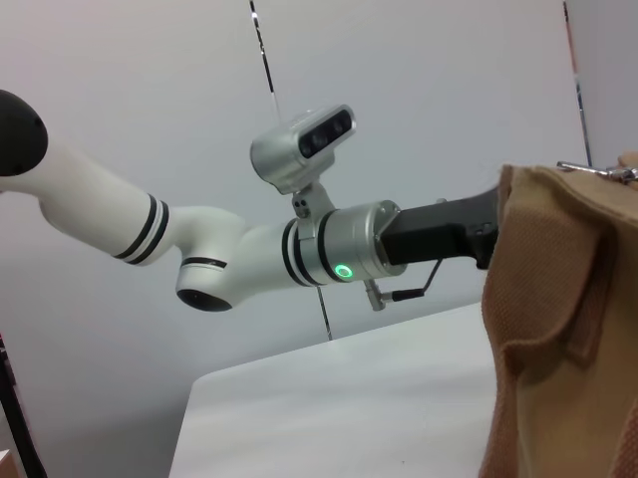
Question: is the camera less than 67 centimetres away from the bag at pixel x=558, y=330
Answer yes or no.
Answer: Yes.

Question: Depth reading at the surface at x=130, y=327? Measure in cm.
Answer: 79.5 centimetres.

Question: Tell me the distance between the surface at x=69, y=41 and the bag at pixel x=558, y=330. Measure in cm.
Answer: 70.0 centimetres.

